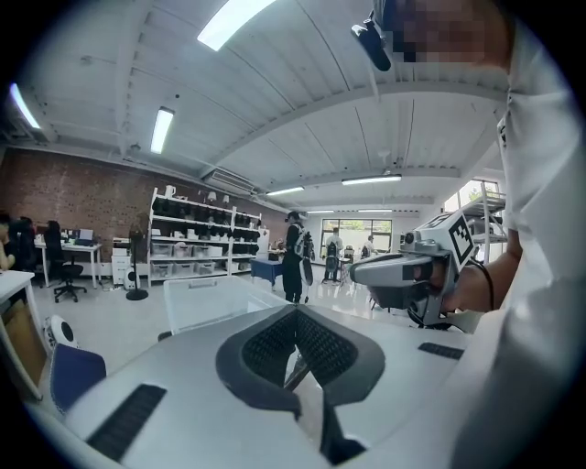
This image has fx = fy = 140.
| depth of point column 341, row 276 | 3.8 meters |
| the person near column 296, row 256-the container near column 205, row 297 closer to camera | the container |
| point column 341, row 133 camera range | 1.8 meters |
| spatial distance the container near column 205, row 297 to point column 370, row 162 | 3.3 meters |
| farther from camera (point column 330, row 130 vs point column 210, row 157) | point column 210, row 157 |
| point column 200, row 136 range from camera | 1.9 meters |
| farthest of point column 364, row 148 and point column 370, row 162 | point column 370, row 162 |
